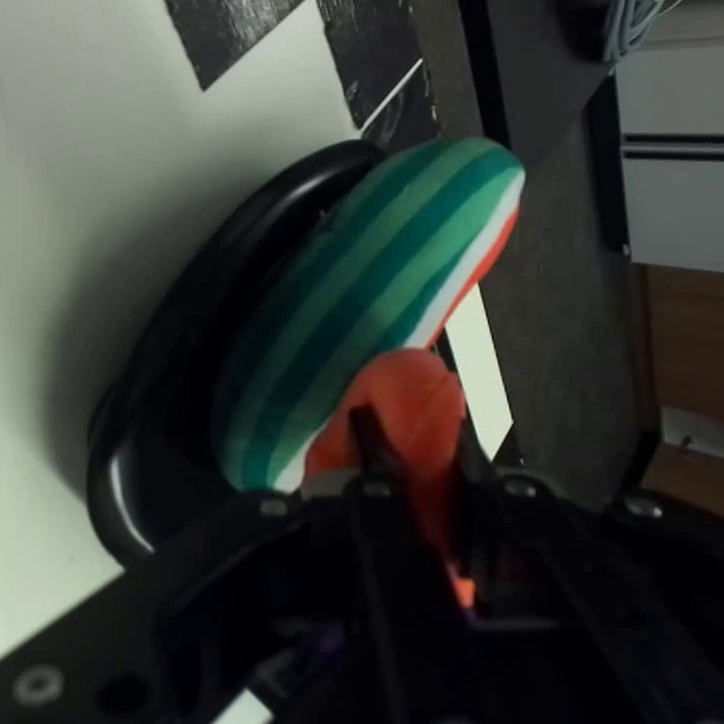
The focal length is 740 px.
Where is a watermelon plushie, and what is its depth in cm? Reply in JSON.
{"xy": [352, 293], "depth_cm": 19.2}
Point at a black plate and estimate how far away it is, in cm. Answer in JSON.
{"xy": [172, 467], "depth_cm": 22.0}
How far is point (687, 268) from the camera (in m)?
2.953
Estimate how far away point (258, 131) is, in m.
0.235
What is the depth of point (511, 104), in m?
0.391
